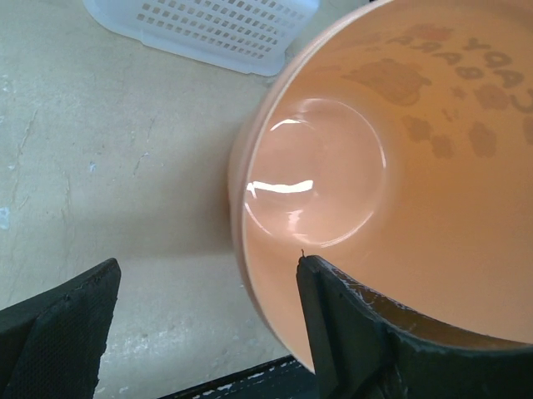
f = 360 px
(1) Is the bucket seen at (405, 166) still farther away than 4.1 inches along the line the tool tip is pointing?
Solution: Yes.
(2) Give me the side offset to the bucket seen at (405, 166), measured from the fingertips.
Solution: 5.7 inches right.
